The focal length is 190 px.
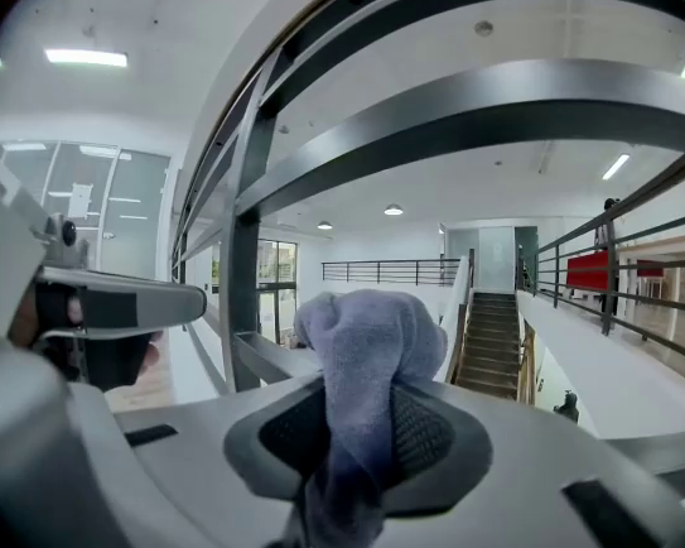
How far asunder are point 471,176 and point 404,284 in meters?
4.219

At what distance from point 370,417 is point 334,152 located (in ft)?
0.681

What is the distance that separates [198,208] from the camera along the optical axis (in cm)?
69.5

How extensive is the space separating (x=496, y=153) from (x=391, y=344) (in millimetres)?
5989

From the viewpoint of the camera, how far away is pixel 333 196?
279.07 inches

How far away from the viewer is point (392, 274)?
693.0 centimetres

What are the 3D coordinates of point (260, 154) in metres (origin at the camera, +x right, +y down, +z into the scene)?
(-0.121, -0.173, 0.244)

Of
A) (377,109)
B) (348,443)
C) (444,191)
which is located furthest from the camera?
(444,191)

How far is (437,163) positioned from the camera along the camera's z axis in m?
4.543

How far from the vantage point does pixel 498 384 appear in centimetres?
260.7

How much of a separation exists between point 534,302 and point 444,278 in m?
3.308

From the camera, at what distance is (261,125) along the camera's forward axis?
0.239m

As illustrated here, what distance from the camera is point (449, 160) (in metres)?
4.321

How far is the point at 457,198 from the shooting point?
17.013 feet

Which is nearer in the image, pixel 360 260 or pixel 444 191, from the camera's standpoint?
pixel 444 191

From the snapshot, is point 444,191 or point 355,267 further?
point 355,267

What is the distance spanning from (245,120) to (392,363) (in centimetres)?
38.2

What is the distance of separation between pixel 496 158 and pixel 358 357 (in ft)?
20.305

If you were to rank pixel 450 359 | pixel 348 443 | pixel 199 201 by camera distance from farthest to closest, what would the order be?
1. pixel 450 359
2. pixel 199 201
3. pixel 348 443

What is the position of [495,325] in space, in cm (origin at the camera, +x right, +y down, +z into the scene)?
(365.6, 121.9, 367.3)

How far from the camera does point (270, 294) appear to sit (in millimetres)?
7711

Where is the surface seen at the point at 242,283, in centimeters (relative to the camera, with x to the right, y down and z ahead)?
(-13.6, 1.2, 24.7)

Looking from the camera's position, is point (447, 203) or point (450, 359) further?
point (447, 203)
